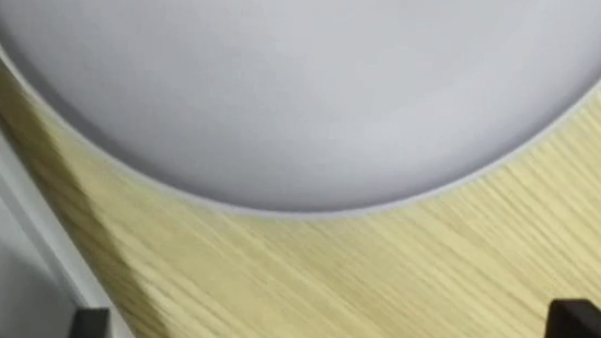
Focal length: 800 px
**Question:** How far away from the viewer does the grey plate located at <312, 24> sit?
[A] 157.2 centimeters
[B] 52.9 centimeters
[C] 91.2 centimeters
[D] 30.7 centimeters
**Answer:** D

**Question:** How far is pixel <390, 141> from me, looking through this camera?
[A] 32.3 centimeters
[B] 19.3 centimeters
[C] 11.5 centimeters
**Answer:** A

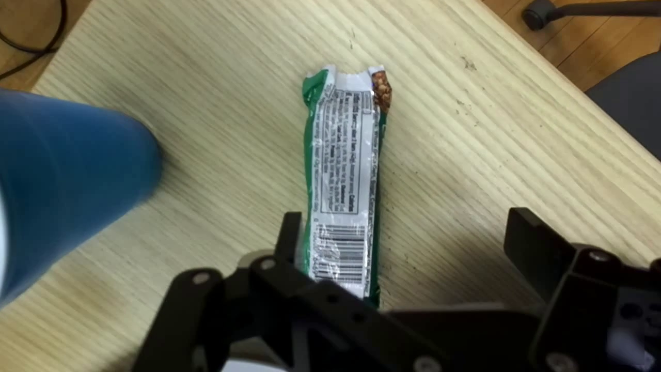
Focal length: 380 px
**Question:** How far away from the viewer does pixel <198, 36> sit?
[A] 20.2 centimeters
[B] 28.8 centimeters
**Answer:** A

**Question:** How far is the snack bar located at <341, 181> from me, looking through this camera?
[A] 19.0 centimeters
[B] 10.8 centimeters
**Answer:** A

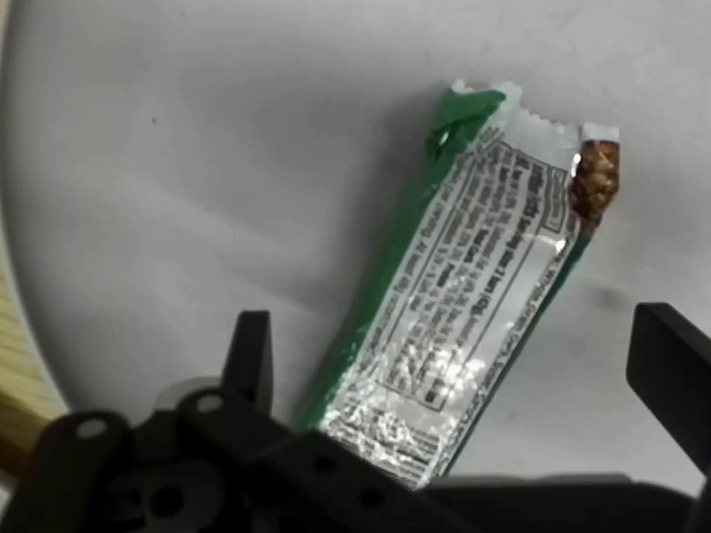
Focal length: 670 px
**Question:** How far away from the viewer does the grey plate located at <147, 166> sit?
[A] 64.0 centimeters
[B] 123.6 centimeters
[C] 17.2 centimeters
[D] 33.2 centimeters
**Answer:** C

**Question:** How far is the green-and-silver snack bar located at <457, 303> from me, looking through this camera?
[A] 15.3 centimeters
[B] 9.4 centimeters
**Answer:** A

